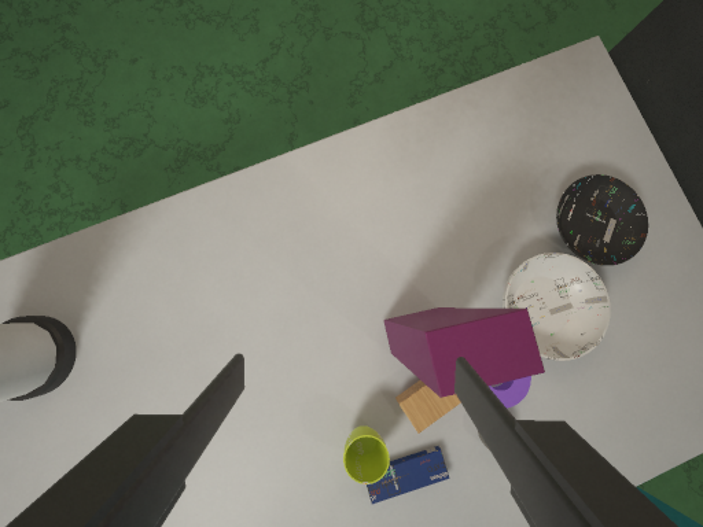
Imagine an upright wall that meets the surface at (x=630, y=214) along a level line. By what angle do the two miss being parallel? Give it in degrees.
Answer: 42
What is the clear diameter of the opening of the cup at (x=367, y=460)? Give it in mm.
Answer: 43
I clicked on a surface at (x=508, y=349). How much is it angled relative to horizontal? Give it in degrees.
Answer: 0
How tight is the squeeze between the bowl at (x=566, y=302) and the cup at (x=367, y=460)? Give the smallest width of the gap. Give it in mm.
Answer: 182
